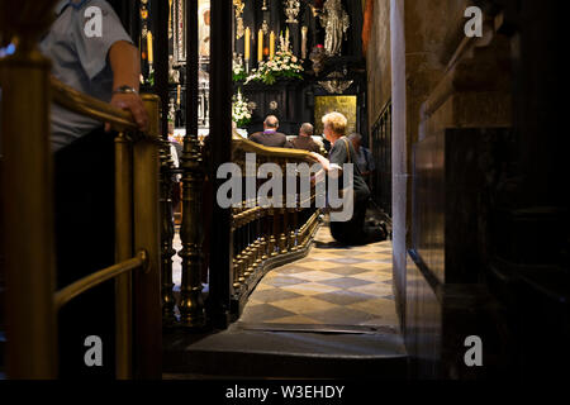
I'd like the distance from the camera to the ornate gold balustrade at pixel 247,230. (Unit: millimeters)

5056 millimeters

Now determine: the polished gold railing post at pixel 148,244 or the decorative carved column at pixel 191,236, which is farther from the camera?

the decorative carved column

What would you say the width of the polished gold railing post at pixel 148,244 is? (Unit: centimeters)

8.7 centimeters

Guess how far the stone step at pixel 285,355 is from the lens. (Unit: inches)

146.1 inches

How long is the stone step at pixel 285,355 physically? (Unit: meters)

1.136 meters

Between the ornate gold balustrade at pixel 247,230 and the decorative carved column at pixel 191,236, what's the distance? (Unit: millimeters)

1067 millimeters

